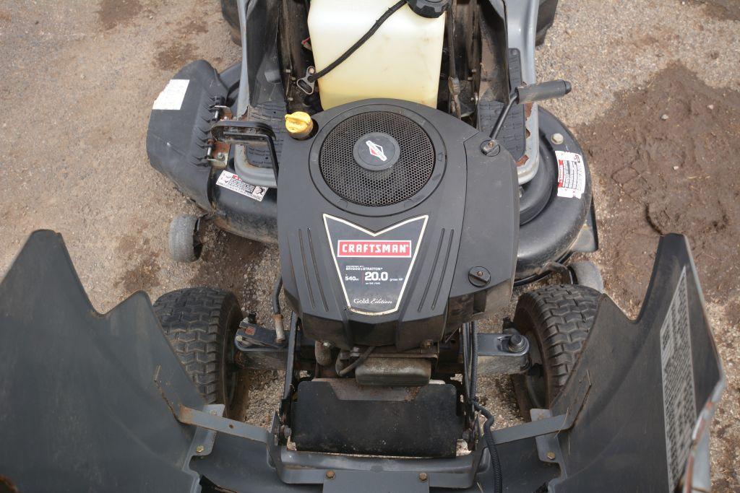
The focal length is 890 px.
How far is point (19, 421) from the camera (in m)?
1.375
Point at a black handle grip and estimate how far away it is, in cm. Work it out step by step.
Pixel: (543, 91)
Endpoints: (517, 96), (569, 86)
Span in the image = √((569 − 517)² + (96 − 86)²) = 53 px
True span ≈ 10.6 cm
Depth = focal length × true span ÷ span in the image = 890 × 10.6 ÷ 53 = 178.0 cm
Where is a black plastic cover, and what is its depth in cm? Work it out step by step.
Pixel: (420, 252)
Endpoints: (284, 278), (515, 196)
Span in the image = √((515 − 284)² + (278 − 196)²) = 245 px
True span ≈ 43.9 cm
Depth = focal length × true span ÷ span in the image = 890 × 43.9 ÷ 245 = 159.5 cm
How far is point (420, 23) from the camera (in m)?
1.756
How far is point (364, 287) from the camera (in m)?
1.576
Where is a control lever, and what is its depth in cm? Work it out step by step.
Pixel: (522, 99)
Endpoints: (480, 146), (561, 79)
Span in the image = √((561 − 480)² + (146 − 79)²) = 105 px
True span ≈ 20.7 cm
Depth = focal length × true span ÷ span in the image = 890 × 20.7 ÷ 105 = 175.5 cm
